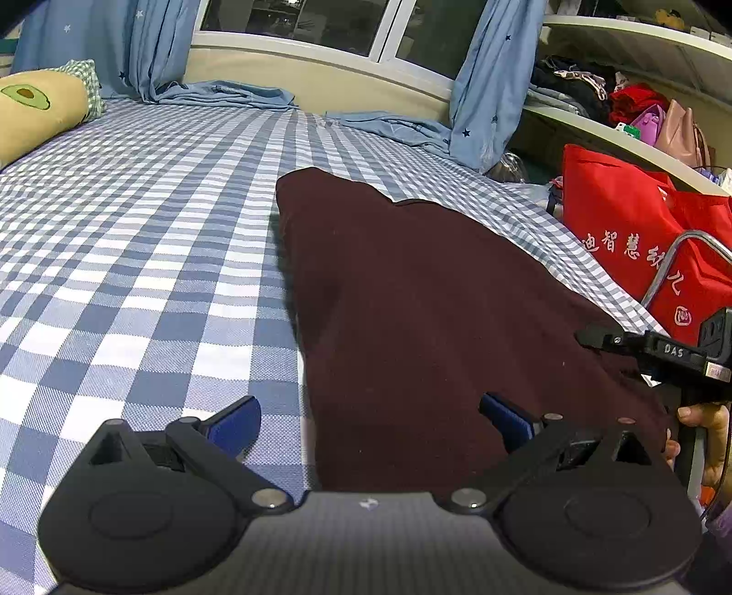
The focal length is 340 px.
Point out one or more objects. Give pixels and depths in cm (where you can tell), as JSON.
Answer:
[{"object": "dark maroon garment", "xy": [425, 311]}, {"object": "red bag", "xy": [641, 238], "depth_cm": 49.7}, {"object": "avocado-print bolster", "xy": [39, 112]}, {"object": "bed", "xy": [137, 256], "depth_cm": 22.2}, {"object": "window", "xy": [293, 20]}]

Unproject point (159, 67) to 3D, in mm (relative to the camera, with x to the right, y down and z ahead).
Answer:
(-726, -863, 754)

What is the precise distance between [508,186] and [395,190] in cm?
61.4

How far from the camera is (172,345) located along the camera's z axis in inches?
6.81

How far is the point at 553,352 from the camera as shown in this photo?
0.231 m

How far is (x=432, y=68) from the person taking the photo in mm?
1217

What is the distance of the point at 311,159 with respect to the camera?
0.568 m

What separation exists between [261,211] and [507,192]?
0.818 m

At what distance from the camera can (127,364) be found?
150mm

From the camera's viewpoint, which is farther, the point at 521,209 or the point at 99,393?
the point at 521,209

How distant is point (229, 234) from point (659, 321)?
737 millimetres

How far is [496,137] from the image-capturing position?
3.546 ft

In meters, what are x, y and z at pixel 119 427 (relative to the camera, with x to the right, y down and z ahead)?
(-0.075, 0.033, 0.077)

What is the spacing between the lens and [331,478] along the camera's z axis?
5.32 inches

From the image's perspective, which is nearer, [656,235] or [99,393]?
[99,393]

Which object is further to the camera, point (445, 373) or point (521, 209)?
point (521, 209)

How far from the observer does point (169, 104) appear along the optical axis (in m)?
0.832

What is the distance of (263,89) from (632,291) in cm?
133.3
